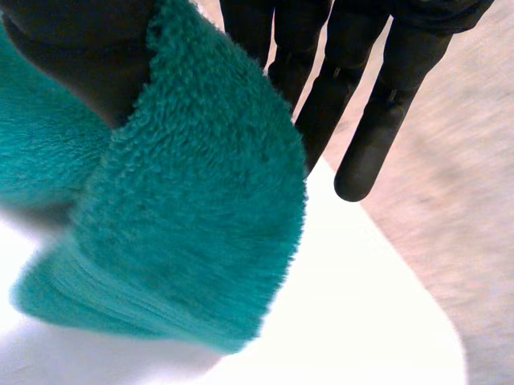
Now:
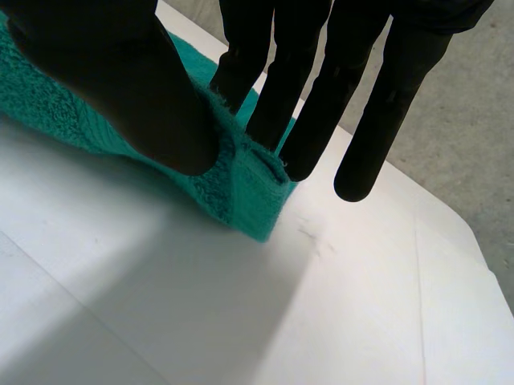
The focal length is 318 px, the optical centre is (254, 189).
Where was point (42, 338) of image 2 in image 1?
out of view
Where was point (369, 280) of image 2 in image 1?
out of view
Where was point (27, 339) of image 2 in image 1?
out of view
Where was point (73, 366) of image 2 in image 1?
out of view
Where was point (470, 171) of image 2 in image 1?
[478, 293]
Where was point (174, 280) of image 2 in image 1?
out of view
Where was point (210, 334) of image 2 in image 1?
out of view
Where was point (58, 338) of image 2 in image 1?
out of view
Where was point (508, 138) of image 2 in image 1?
out of view
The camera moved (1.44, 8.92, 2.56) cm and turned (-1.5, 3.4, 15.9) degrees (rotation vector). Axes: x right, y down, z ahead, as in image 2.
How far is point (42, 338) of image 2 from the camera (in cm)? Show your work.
Match in image 1: out of view, so can't triangulate
Depth ≈ 12.4 cm
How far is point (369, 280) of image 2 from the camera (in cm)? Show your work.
Match in image 1: out of view, so can't triangulate
Depth ≈ 25.6 cm
